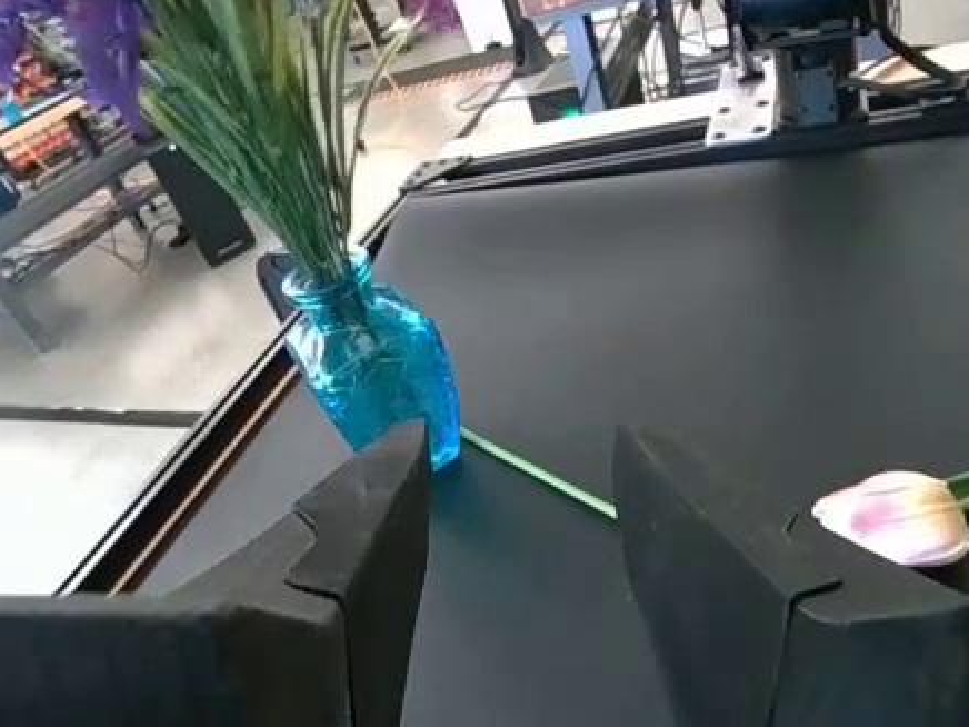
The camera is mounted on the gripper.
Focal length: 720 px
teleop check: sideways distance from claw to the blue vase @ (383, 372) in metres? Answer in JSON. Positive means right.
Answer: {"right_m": -0.051}
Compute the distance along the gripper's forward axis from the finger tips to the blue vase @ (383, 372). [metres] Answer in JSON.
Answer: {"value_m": 0.229}
